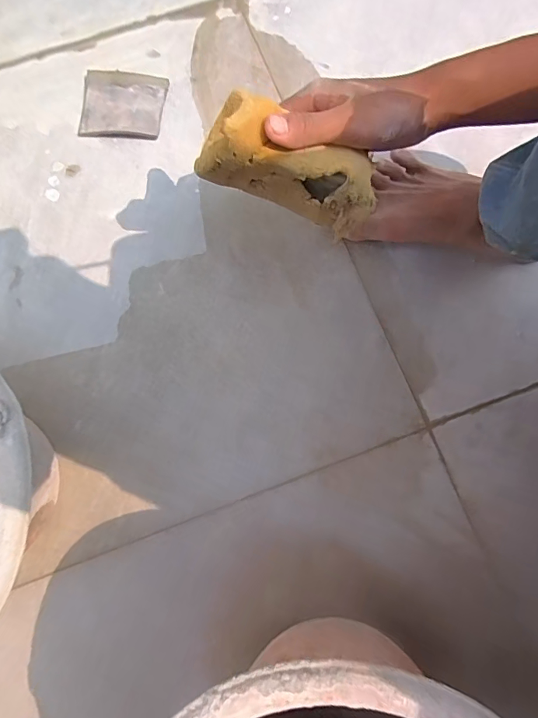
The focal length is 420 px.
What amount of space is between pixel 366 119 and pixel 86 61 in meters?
0.42

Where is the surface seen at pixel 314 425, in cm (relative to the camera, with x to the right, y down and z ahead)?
(4.7, 6.9, 44.0)

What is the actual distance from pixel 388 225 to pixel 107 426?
36.4cm

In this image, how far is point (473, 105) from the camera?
0.31 m

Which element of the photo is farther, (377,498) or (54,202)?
(54,202)

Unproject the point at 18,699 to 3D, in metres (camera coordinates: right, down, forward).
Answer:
(-0.232, 0.315, 0.391)

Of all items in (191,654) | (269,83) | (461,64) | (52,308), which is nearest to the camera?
(461,64)

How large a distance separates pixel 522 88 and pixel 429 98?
64mm

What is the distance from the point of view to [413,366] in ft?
1.48

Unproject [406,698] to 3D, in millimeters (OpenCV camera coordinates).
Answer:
(66, 164, 205)

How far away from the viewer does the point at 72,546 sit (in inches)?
16.49

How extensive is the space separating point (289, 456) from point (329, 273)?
0.666 feet

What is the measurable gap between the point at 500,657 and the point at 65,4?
89.0cm

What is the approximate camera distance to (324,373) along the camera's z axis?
1.483 feet

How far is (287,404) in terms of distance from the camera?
44.6cm

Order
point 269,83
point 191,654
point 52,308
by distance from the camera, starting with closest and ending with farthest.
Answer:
1. point 191,654
2. point 52,308
3. point 269,83

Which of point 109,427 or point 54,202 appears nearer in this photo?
point 109,427

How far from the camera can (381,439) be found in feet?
1.42

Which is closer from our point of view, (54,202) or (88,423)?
(88,423)

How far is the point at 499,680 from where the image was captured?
0.39 m

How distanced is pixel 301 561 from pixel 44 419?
0.990 ft

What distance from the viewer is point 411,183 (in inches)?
18.12

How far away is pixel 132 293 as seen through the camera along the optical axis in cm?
47.2
